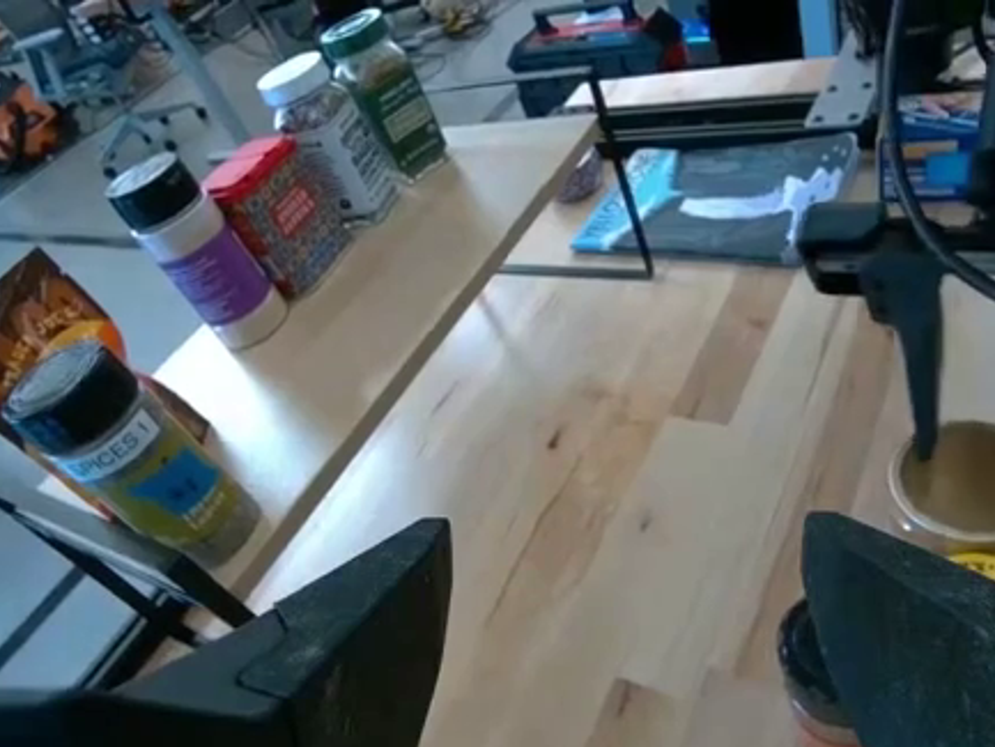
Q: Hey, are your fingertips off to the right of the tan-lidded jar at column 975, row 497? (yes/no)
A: No.
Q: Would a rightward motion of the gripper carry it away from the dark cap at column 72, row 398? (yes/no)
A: Yes.
